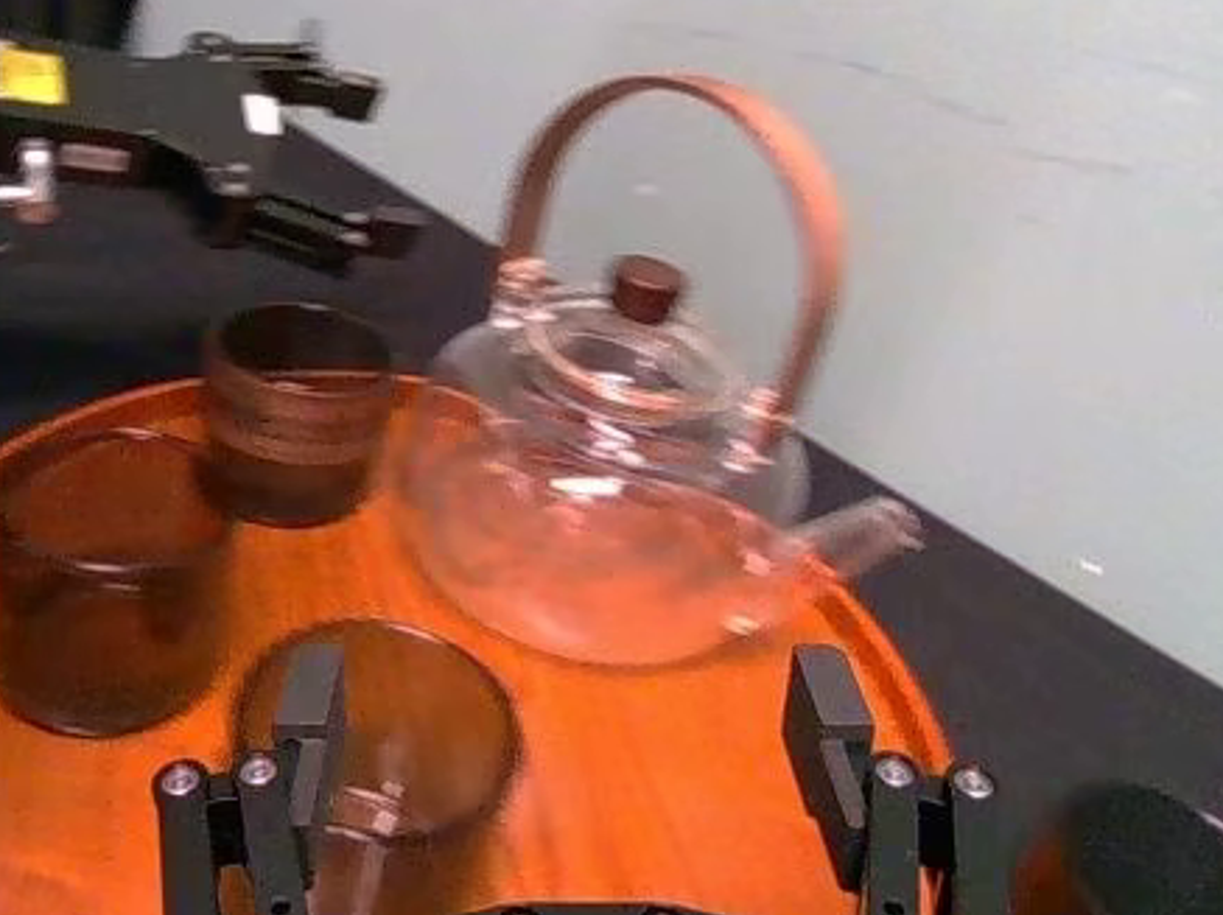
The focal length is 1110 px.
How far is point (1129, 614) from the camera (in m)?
0.481
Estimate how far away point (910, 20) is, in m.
0.519
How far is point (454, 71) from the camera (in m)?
0.765
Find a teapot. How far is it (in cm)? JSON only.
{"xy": [600, 485], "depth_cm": 35.0}
